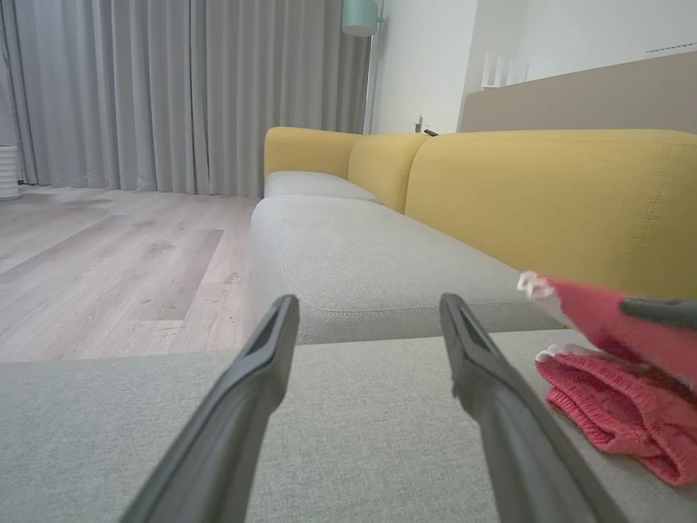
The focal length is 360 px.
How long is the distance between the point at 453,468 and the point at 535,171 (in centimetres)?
83.4

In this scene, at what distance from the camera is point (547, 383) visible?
0.314 m

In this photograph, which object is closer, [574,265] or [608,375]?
[608,375]

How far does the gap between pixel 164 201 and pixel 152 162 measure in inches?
24.05

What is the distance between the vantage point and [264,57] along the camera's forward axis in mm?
3243

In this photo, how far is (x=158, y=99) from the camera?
315.3 cm

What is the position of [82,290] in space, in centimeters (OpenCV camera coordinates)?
(-94.3, 10.5, 127.8)

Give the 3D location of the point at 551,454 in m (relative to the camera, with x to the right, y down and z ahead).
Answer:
(0.040, 0.038, 0.065)

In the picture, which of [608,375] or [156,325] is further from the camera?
[156,325]

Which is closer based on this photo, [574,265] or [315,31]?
[574,265]

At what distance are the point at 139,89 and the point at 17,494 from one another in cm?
367.9

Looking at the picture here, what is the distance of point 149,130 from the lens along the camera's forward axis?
3208mm

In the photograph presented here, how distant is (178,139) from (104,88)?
659 millimetres

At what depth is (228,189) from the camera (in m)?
3.491

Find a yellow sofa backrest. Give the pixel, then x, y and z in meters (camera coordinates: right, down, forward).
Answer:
(578, 204), at (0.487, -0.122, 0.729)

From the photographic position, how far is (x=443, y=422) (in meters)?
0.261

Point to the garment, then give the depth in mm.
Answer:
(663,406), 214 mm

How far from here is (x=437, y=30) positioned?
6.795 ft

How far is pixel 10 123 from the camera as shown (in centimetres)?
292.1
